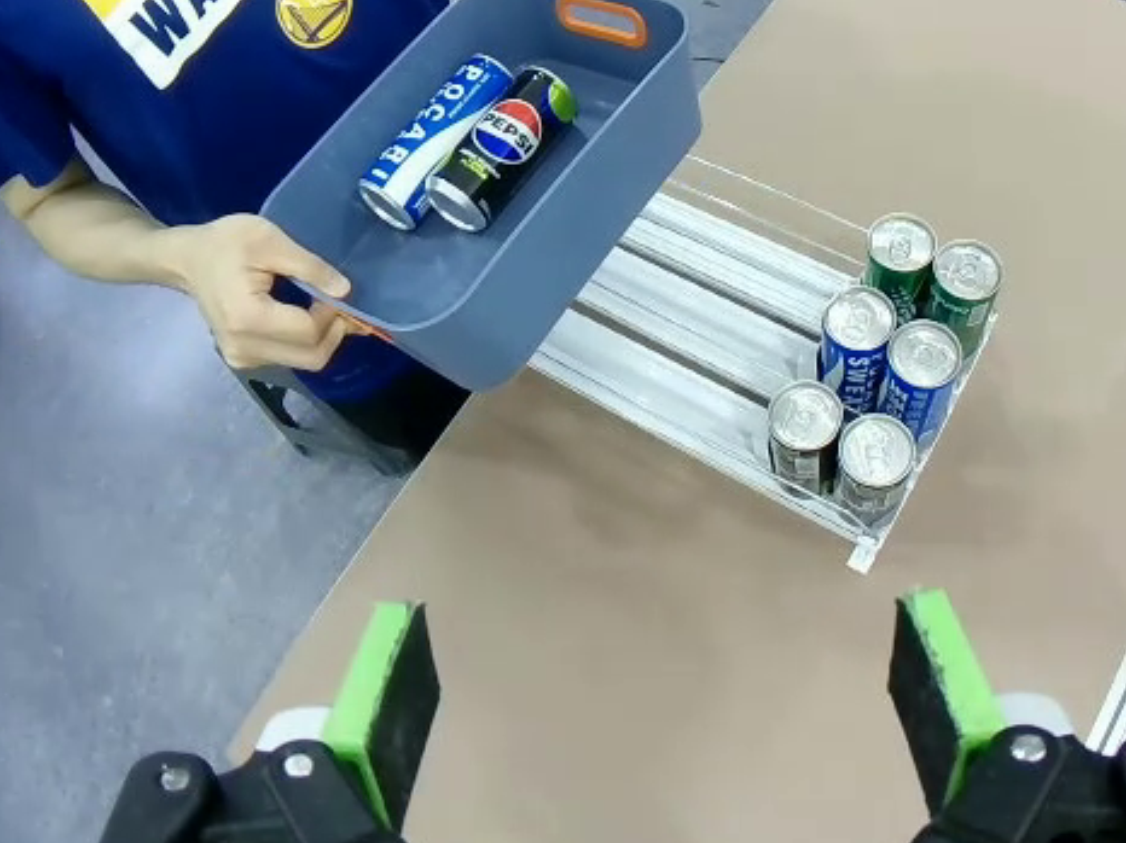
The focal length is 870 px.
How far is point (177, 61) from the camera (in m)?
0.52
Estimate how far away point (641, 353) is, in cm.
76.0
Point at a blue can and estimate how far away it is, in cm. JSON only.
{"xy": [397, 179], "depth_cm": 55.7}
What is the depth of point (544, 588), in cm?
68.3
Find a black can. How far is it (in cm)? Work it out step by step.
Position in the image: (508, 141)
Endpoints: (445, 219), (561, 79)
Apparent size = sqrt((561 - 445)^2 + (219 - 79)^2) = 182 px
True size: about 12.4 cm
Depth = focal length * true size / apparent size = 870 * 12.4 / 182 = 59.3 cm
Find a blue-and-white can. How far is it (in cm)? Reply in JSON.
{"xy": [921, 353], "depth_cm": 57.6}
